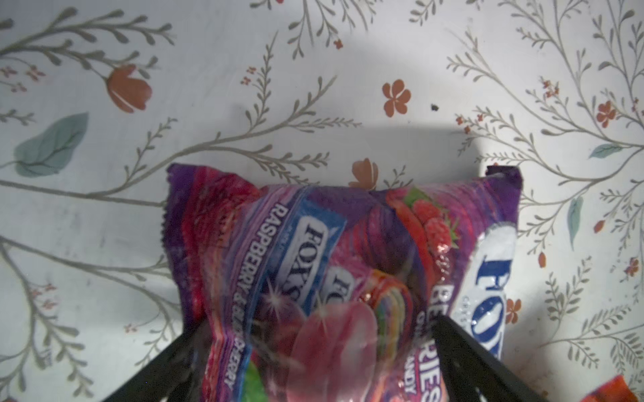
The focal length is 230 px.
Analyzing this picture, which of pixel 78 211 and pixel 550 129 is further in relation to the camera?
pixel 550 129

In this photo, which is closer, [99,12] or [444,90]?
[99,12]

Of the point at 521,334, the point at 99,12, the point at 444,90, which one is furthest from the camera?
the point at 521,334

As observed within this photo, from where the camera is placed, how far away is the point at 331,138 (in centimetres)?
10.9

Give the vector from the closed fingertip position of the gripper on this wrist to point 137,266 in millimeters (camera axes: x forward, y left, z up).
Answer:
(2, 78, 25)

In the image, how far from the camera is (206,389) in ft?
0.277

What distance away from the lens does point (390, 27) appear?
11.0cm

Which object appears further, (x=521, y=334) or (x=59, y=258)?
(x=521, y=334)

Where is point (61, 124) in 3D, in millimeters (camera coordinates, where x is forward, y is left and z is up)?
(87, 101, 28)

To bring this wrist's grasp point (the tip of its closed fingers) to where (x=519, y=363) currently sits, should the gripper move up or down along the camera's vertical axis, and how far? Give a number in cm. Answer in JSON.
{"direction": "down", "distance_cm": 4.8}

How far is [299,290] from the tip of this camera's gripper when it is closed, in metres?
0.032

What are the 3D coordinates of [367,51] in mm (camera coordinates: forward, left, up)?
(109, -22, 68)

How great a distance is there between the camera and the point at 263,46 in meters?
0.099

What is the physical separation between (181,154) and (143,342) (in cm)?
8.0

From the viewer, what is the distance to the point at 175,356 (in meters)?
0.073

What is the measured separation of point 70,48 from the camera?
8.5 centimetres

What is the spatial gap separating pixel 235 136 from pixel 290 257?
58 millimetres

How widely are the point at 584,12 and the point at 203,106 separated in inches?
8.67

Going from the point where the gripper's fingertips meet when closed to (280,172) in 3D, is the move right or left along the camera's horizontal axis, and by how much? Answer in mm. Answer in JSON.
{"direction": "left", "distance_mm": 19}

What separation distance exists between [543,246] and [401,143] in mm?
117

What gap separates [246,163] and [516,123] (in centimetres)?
15.2

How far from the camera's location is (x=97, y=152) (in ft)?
0.295

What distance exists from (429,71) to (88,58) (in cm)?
14.9

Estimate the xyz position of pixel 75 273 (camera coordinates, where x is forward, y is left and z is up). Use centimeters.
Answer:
(9.2, 10.1, -2.8)

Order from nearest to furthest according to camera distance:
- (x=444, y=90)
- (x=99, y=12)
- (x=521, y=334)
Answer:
(x=99, y=12) → (x=444, y=90) → (x=521, y=334)

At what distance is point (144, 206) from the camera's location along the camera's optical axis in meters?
0.095

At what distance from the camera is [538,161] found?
5.36 inches
